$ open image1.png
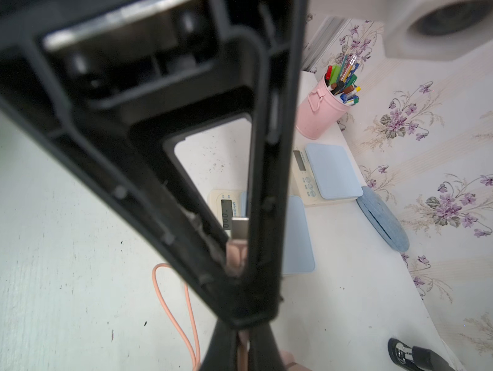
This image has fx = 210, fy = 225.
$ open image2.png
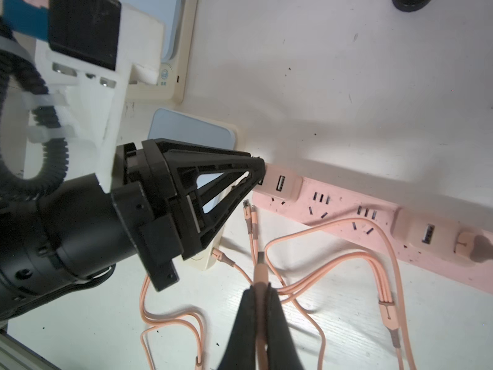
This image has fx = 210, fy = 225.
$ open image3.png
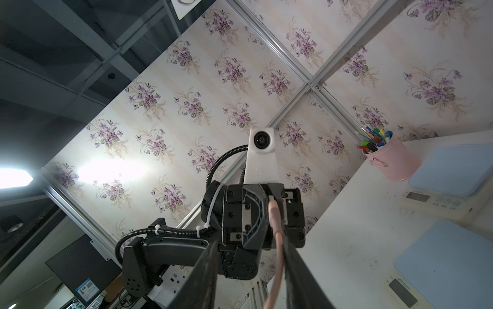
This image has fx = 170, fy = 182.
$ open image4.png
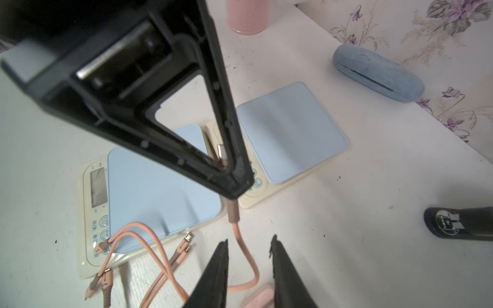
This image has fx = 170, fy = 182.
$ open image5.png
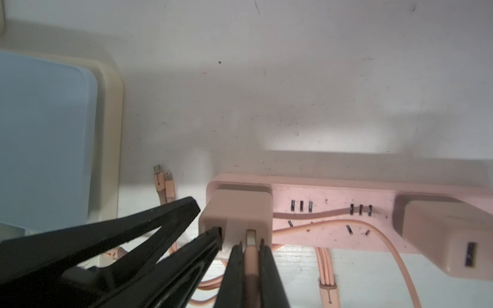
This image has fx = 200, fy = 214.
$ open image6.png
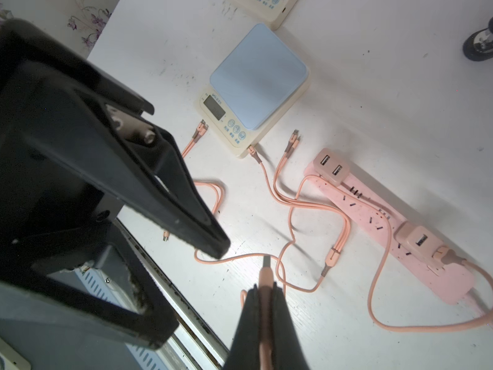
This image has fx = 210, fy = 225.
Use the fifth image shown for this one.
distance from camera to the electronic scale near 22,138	6.1 in
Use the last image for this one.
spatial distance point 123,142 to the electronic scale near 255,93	11.0 in
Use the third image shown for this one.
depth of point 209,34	30.3 in
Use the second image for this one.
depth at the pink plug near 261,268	4.2 in
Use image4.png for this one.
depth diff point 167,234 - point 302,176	-2.5 in
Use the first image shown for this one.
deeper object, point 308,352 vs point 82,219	point 308,352
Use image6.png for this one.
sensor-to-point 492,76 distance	9.6 in
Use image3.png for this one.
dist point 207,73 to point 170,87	6.5 in
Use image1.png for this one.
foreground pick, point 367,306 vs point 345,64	point 367,306
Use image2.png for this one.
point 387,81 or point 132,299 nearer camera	point 387,81
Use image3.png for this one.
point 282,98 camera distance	30.1 in
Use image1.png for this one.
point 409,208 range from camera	20.1 in
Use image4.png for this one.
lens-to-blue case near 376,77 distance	11.6 in
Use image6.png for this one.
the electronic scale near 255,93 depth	12.8 in
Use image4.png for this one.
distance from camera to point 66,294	7.7 in
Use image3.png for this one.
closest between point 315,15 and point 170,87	point 315,15
